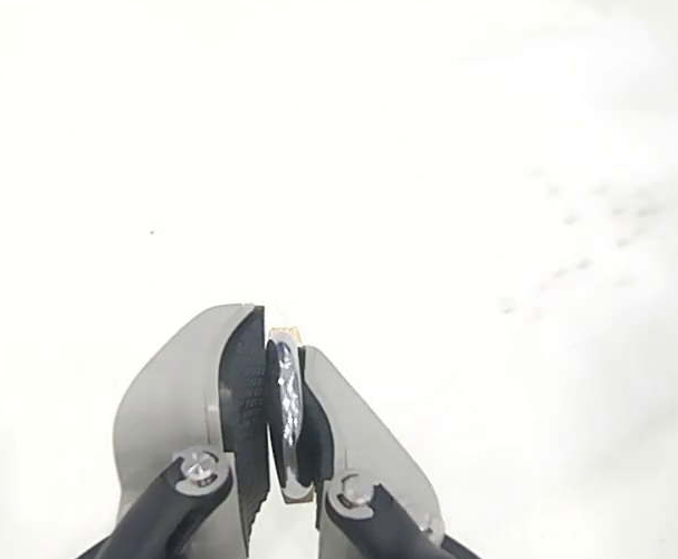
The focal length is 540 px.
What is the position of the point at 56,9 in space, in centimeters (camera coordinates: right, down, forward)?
(-13.9, -13.4, 26.6)

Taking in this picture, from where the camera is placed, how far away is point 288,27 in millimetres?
299

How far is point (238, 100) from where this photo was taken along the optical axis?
10.56 inches

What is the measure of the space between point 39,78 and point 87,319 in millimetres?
123

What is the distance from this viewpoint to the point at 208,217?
0.23m

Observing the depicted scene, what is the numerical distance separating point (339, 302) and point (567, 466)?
0.12 meters

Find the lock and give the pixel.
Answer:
(288,421)

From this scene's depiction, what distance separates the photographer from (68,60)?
0.25 meters

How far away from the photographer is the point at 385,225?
0.26 m

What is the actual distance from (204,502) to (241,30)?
0.887 ft

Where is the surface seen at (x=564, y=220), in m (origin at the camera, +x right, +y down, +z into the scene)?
(0.114, -0.029, 0.286)

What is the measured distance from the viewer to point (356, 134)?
10.92 inches

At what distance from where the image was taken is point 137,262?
0.22m

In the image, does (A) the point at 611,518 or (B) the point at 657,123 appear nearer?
(A) the point at 611,518

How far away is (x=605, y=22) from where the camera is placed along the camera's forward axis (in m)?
0.37

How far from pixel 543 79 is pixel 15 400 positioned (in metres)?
0.32

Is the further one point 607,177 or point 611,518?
point 607,177
